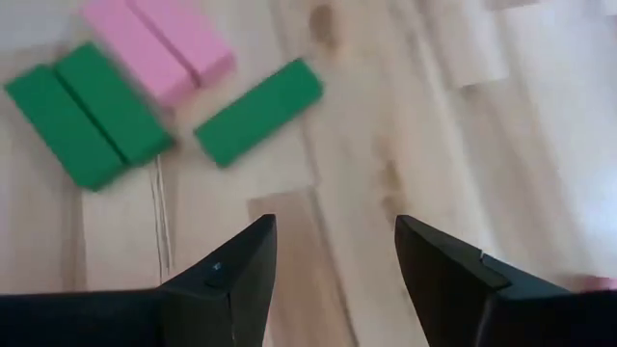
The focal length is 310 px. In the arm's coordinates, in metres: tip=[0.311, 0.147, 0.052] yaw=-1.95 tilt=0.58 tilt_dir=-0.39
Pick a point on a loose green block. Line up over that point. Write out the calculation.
Loose green block: pixel (257, 110)
Where the gripper would land: (334, 232)
Error right in the image ≈ -0.042 m
Error up in the image ≈ 0.065 m
Image right, in the arm's axes = (cos(yaw), sin(yaw)) = (cos(-1.95), sin(-1.95)) = (-0.370, -0.929)
Image up, in the arm's axes = (-sin(yaw), cos(yaw)) = (0.929, -0.370)
Move = error right · image right + error up · image up = -0.042 · (-0.370, -0.929) + 0.065 · (0.929, -0.370) = (0.076, 0.015) m
Target = tip + move = (0.311, 0.147) + (0.076, 0.015) = (0.387, 0.162) m
Length of the move = √(0.076² + 0.015²) = 0.077 m
Already lined up (within 0.02 m)? 0.077 ≥ 0.02, so no
